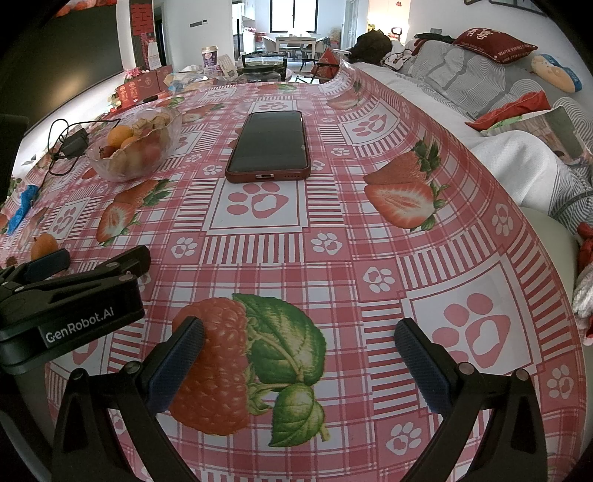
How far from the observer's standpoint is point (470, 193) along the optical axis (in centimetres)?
11.3

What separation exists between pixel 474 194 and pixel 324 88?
1.394 feet

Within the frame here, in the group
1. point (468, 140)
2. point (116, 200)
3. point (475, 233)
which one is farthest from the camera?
point (468, 140)

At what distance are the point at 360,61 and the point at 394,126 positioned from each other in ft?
8.010

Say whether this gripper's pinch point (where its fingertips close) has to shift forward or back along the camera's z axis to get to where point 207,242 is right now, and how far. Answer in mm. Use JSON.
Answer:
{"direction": "forward", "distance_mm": 19}

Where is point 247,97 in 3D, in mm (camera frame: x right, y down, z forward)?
(-98, -299, 358)

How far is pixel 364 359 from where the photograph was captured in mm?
104

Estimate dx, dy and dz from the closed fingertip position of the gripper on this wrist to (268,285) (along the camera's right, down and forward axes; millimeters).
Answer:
(-18, -18, 1)

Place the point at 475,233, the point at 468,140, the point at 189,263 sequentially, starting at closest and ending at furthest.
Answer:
the point at 475,233, the point at 189,263, the point at 468,140

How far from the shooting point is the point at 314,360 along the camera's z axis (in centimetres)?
10.5

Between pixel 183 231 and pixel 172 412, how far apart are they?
0.122 m

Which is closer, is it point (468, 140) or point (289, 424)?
point (289, 424)

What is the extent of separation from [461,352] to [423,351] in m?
0.043

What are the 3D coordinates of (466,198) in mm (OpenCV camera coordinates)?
(110, -36, 117)

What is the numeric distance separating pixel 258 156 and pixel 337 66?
2288 mm

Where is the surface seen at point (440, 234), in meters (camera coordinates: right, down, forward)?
(0.095, -0.013, 0.132)

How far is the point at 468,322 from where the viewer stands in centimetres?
9.8

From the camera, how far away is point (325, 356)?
4.16 inches

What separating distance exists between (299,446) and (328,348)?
5.3 cm

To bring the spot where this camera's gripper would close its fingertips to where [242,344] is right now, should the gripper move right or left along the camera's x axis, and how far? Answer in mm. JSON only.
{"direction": "left", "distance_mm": 30}

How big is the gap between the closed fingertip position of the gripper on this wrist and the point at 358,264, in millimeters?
48

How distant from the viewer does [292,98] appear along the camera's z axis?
0.347 m

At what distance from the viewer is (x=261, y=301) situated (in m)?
0.123

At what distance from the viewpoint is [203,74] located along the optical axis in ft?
2.235

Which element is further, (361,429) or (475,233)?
(475,233)

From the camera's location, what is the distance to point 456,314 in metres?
0.104
